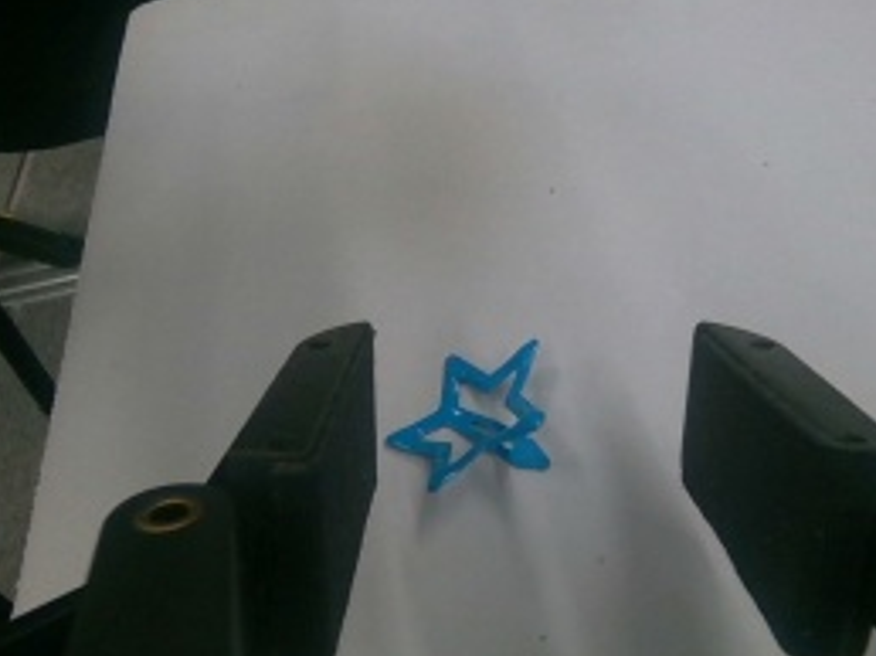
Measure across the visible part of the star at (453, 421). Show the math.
Physical size ≈ 2.3 cm
Edges: (403, 430), (534, 407)
Apparent size = √((534 - 403)² + (430 - 407)²) = 133 px
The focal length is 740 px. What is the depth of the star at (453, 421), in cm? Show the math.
Distance from the camera = focal length × physical size / apparent size = 740 × 2.3 / 133 = 12.8 cm
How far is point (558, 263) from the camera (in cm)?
14.9
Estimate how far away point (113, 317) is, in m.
0.159
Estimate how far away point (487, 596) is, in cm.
11.1
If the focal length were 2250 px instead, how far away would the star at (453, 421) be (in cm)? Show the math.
Distance from the camera = focal length × physical size / apparent size = 2250 × 2.3 / 133 = 38.9 cm
